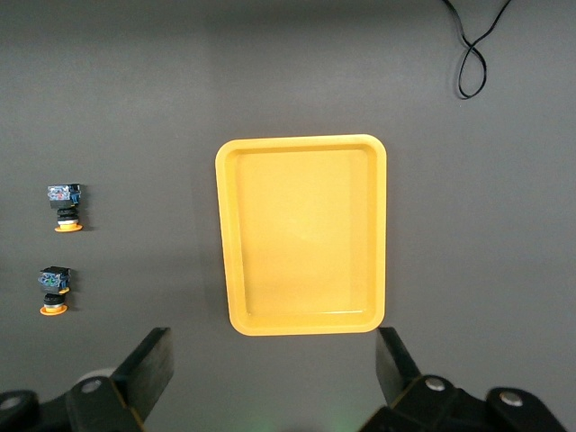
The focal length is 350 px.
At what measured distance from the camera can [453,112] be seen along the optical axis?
543mm

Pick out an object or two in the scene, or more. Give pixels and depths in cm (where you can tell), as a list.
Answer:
- loose black cable (472, 54)
- yellow tray (301, 234): 58.6 cm

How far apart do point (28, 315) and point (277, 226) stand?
0.488 m

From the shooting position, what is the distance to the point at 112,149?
1.851 ft

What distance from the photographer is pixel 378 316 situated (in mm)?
591

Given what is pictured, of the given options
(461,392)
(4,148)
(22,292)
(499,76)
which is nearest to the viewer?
(461,392)

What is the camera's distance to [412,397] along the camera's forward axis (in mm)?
100

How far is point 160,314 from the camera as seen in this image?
0.623 m

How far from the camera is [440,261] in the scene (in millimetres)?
593

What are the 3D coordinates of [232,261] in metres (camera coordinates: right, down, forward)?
(-0.095, 0.073, 0.574)

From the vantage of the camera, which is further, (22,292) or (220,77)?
(22,292)

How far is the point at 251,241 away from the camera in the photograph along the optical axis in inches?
23.24

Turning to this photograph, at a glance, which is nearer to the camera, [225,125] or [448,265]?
[225,125]

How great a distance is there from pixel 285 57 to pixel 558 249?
554 millimetres

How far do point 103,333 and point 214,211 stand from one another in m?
0.314

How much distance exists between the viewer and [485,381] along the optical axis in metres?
0.639

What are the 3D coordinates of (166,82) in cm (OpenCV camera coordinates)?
(-19.4, -21.1, 54.1)

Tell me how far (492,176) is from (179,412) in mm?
708
